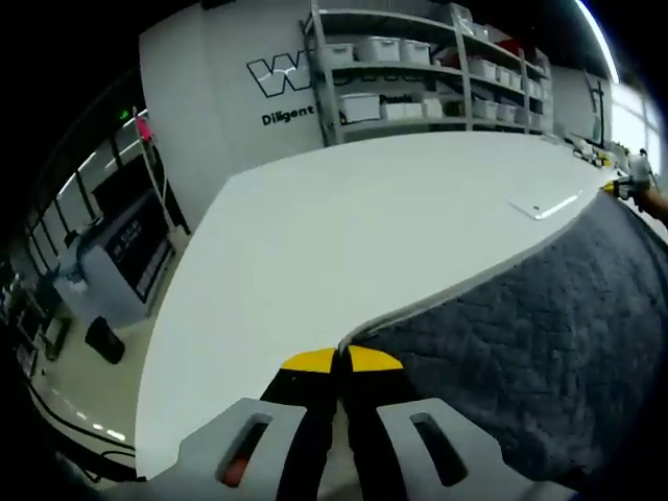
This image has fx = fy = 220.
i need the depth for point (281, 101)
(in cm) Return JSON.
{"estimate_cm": 185.4}
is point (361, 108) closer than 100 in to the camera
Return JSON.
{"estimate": true}
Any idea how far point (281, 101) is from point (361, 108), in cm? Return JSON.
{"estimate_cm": 82.5}
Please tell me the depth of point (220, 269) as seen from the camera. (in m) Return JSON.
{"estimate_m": 0.229}
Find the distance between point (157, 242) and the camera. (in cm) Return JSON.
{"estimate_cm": 151.6}
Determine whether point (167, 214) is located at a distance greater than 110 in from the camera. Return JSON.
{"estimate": false}
